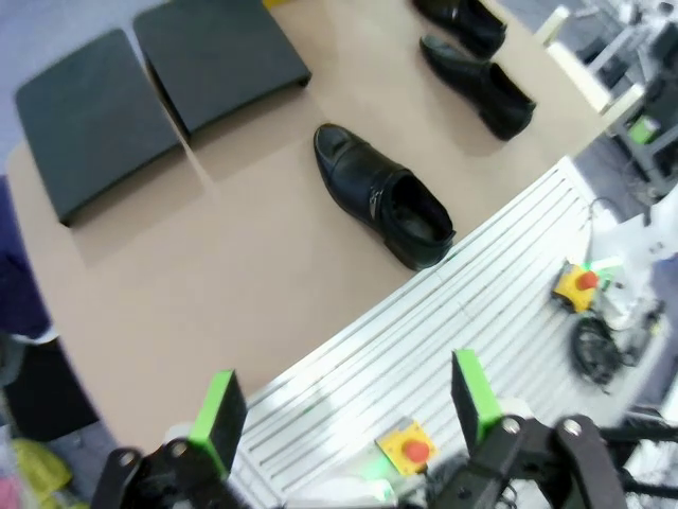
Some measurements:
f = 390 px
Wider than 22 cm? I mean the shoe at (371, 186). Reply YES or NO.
NO
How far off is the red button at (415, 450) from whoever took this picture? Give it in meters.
0.543 m
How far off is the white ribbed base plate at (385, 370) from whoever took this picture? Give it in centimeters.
65.9 cm
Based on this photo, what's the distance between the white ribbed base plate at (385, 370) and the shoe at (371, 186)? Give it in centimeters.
33.0 cm
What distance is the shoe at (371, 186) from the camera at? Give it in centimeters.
51.6 cm
